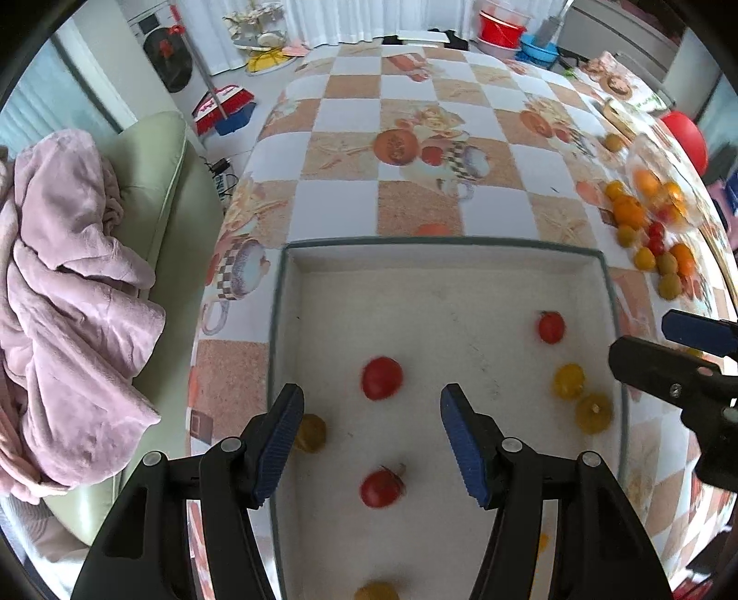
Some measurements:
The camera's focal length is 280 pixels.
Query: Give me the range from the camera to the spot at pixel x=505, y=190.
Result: Estimated at 20.1 centimeters.
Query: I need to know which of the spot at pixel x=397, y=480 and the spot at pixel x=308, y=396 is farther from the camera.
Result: The spot at pixel x=308, y=396 is the more distant one.
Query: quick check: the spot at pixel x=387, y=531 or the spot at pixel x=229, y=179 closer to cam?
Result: Closer: the spot at pixel x=387, y=531
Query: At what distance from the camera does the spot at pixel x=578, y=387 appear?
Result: It's about 13.6 centimeters away.
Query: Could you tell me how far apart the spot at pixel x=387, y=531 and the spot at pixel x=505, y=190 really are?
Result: Around 26.2 centimeters, point to point.
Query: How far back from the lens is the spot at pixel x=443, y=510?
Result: I'd estimate 13.7 centimeters.
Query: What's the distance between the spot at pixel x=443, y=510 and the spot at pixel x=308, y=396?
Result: Roughly 10.8 centimeters in a straight line.
